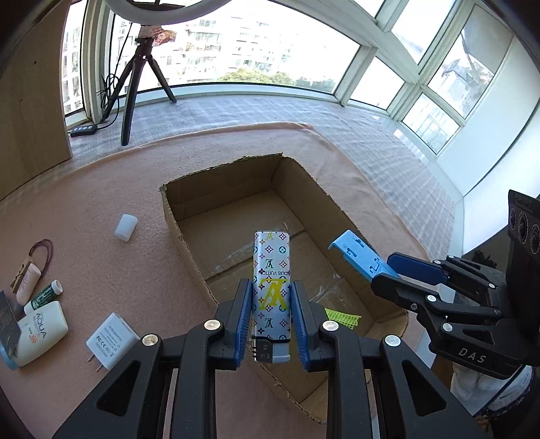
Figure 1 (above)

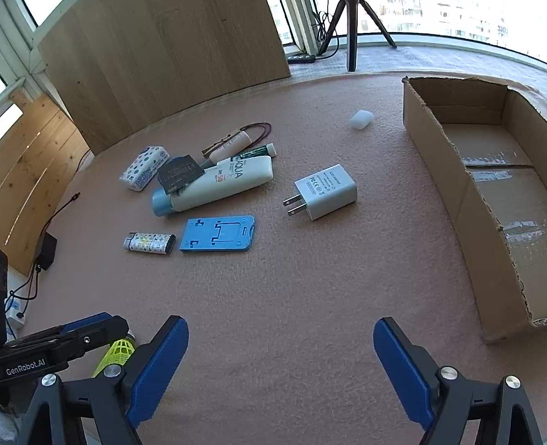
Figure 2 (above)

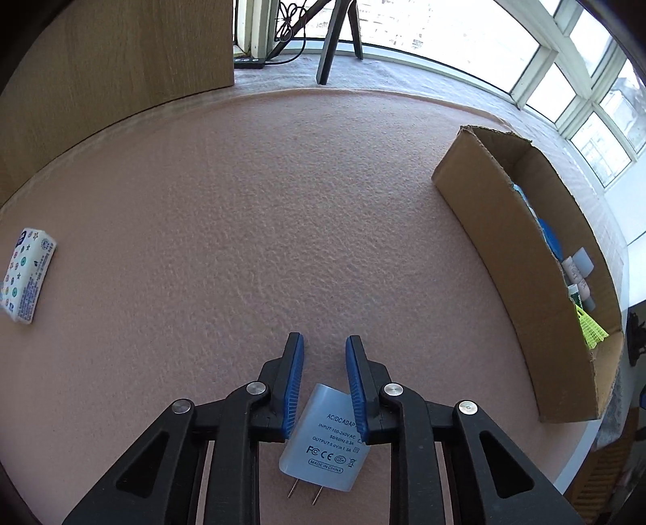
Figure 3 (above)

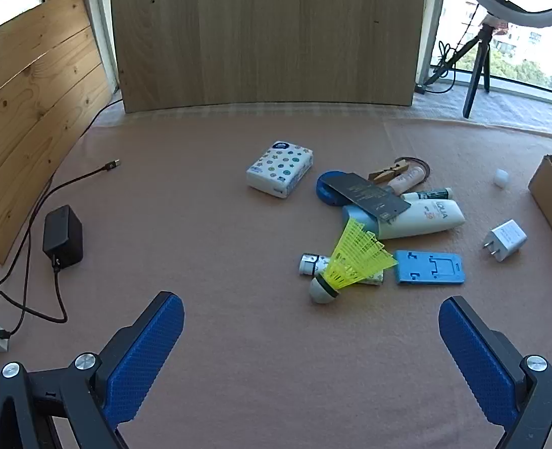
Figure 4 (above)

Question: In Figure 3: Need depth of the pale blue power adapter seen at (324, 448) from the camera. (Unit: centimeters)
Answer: about 8.6 cm

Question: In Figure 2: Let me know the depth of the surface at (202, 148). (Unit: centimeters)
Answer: about 35.5 cm

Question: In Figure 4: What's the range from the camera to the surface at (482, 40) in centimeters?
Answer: about 42.5 cm

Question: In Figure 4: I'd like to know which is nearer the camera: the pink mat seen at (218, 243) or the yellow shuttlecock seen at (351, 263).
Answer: the yellow shuttlecock

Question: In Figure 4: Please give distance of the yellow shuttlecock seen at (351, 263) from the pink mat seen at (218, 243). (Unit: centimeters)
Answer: about 14.4 cm

